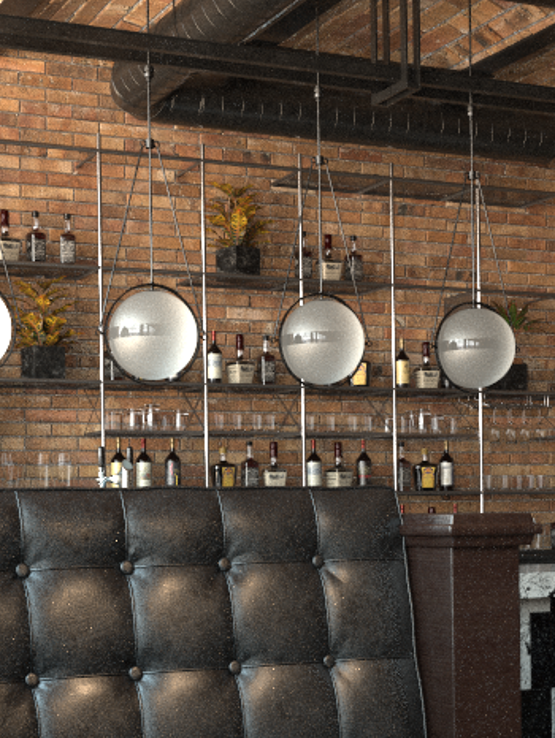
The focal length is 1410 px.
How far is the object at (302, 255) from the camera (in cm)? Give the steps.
Opposite edges: (298, 231), (303, 289)
True size: about 31.6 cm
Size in the image = sqrt((303 - 298)^2 + (289 - 231)^2) = 58 px
Depth = focal length * true size / size in the image = 1410 * 31.6 / 58 = 768.2 cm
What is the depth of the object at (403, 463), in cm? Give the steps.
Opposite edges: (403, 440), (404, 493)
True size: about 29.7 cm
Size in the image = sqrt((404 - 403)^2 + (493 - 440)^2) = 53 px
Depth = focal length * true size / size in the image = 1410 * 29.7 / 53 = 790.1 cm
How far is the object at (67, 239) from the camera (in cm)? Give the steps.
Opposite edges: (68, 213), (68, 265)
True size: about 26.7 cm
Size in the image = 265 - 213 = 52 px
Depth = focal length * true size / size in the image = 1410 * 26.7 / 52 = 724.0 cm
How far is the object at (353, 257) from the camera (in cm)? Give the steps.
Opposite edges: (353, 235), (355, 286)
True size: about 28.4 cm
Size in the image = sqrt((355 - 353)^2 + (286 - 235)^2) = 51 px
Depth = focal length * true size / size in the image = 1410 * 28.4 / 51 = 785.2 cm
